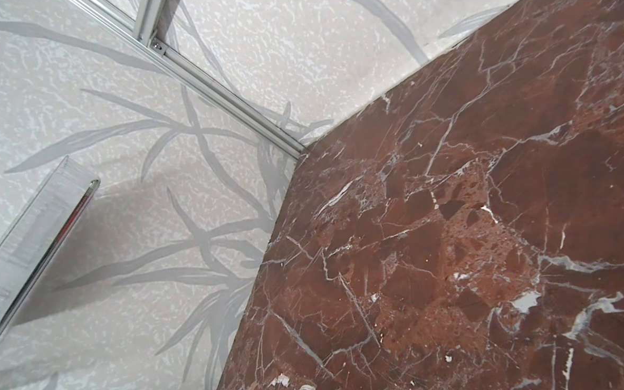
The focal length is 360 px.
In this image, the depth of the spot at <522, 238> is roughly 29.2 centimeters.
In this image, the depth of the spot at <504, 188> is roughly 33.4 centimeters.
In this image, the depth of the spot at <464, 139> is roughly 41.4 centimeters.
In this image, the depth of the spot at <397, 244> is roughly 42.0 centimeters.
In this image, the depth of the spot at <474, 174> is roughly 37.3 centimeters.
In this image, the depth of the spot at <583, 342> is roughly 22.0 centimeters.
